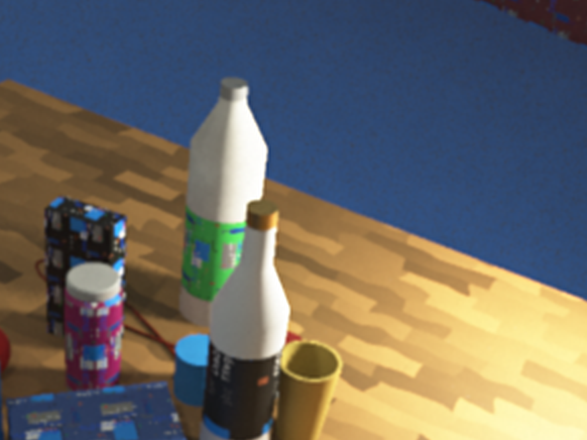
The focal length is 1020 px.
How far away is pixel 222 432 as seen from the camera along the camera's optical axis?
1.043 m

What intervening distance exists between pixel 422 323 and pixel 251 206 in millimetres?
471

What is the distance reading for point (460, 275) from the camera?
145.2cm

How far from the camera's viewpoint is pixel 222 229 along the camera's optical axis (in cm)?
120.1

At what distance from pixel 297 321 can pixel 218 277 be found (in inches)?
5.31

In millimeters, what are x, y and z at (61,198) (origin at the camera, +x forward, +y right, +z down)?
(1160, -263, -23)

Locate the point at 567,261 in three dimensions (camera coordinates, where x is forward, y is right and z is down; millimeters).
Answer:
(2816, 761, 115)

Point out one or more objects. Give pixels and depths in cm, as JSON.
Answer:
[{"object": "cup", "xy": [301, 394], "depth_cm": 105.8}, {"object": "jar", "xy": [93, 327], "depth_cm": 107.2}, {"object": "cylinder", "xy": [190, 370], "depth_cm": 111.9}]

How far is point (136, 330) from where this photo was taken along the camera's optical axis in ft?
4.086

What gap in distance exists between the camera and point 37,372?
1.162 meters

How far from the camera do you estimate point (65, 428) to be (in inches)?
39.55

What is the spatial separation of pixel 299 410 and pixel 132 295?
340 millimetres

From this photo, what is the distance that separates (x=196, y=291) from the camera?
4.112ft

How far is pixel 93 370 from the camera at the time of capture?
1101mm
